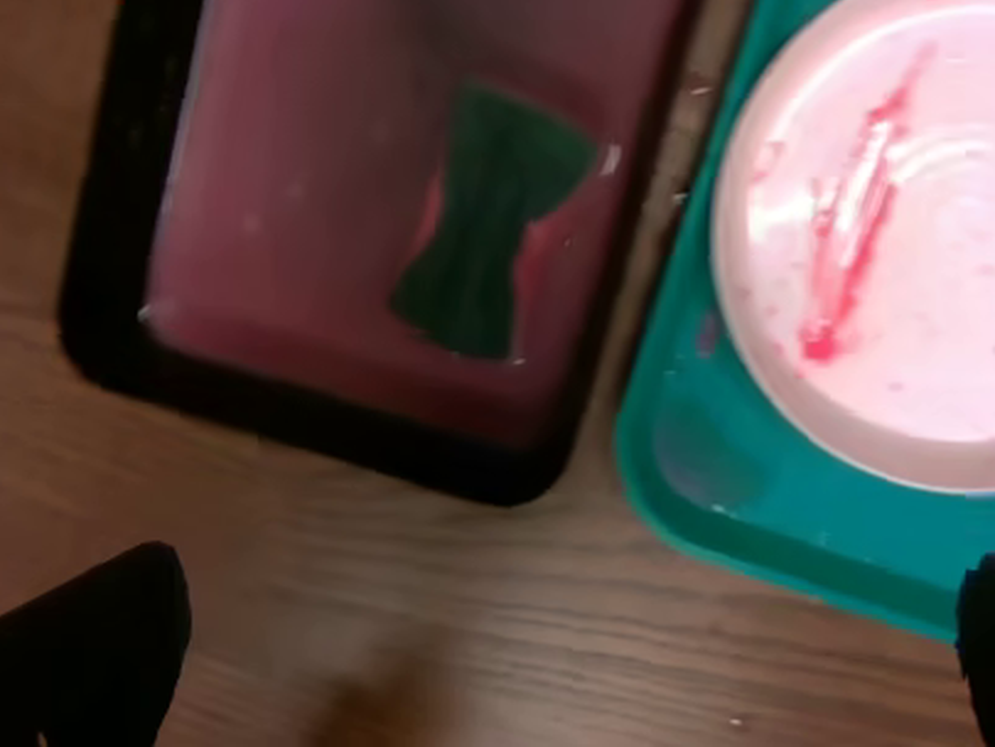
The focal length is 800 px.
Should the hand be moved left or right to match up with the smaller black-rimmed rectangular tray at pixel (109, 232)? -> left
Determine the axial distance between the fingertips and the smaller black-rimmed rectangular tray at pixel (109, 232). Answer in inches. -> approx. 7.7 inches
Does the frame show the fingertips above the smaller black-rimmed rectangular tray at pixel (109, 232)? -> no
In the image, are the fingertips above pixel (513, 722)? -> yes
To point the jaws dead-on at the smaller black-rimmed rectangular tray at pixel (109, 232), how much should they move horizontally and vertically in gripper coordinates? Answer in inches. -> left: 6.6 inches and down: 1.1 inches
